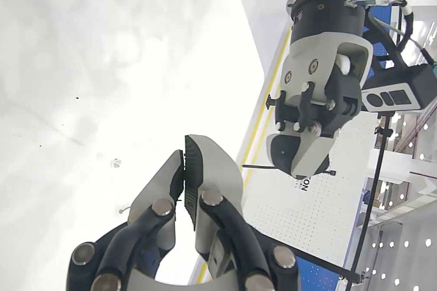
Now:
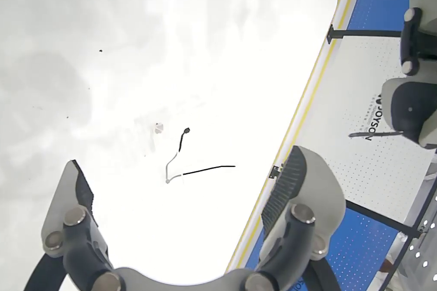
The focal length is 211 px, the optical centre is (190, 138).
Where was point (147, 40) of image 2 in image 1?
[114, 90]
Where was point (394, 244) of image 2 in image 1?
[339, 289]
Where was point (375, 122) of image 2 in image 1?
hidden
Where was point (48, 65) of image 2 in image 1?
[31, 100]
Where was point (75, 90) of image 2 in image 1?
[49, 122]
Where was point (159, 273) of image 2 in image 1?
out of view
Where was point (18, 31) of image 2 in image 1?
[13, 72]
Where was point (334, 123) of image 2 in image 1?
[276, 173]
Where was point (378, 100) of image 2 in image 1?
hidden
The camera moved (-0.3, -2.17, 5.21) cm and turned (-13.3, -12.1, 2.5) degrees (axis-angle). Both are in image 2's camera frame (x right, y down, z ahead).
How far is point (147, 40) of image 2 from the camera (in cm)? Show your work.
In image 1: (114, 90)
Lens distortion: small
With the camera's turn undone = (114, 90) rotated by (13.3, 12.1, -2.5) degrees = (154, 41)
Disparity in x = 154 - 147 = 7 px, too small to triangulate
Depth: about 19.2 cm
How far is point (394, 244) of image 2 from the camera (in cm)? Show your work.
In image 1: (339, 289)
Lens distortion: too large to triangulate
Depth: about 137.9 cm
